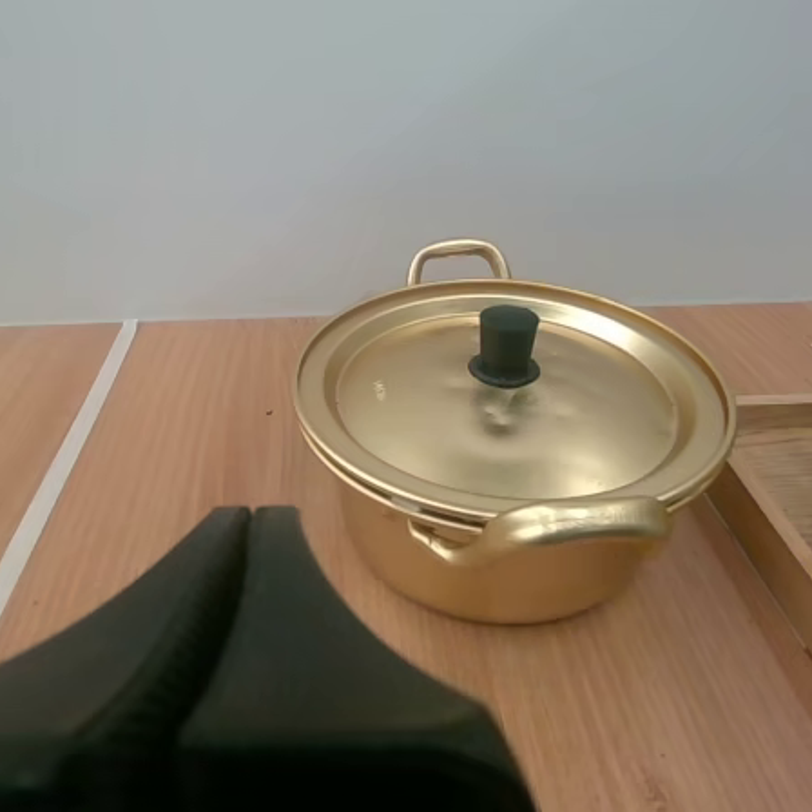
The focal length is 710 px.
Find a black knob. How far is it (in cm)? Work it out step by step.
Location: (508, 367)
Edge pixels: (504, 305), (504, 386)
Size in the image = 386 - 305 = 81 px
Real size ≈ 3.2 cm
Distance from the camera = focal length · real size / size in the image = 710 · 3.2 / 81 = 28.0 cm
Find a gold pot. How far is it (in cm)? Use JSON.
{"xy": [515, 432], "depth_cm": 25.6}
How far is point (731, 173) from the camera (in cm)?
44.5
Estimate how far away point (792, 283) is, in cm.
48.6
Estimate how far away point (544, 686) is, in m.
0.248
